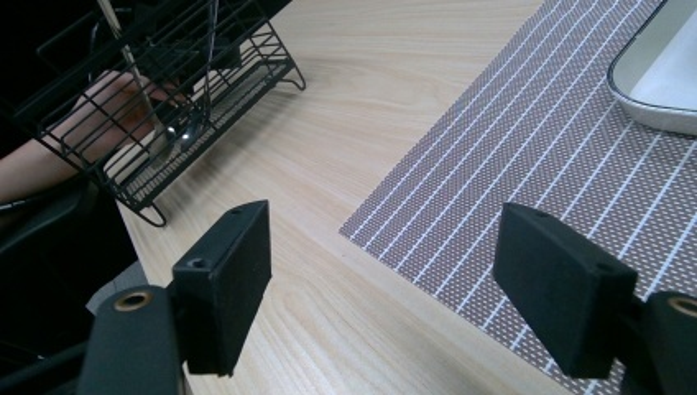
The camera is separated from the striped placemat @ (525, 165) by 18.4 centimetres.
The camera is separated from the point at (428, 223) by 19.1 centimetres.
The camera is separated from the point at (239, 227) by 8.2 centimetres.
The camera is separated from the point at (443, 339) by 14.8 centimetres.
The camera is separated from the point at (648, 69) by 18.3 centimetres.
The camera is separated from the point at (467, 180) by 19.6 centimetres.
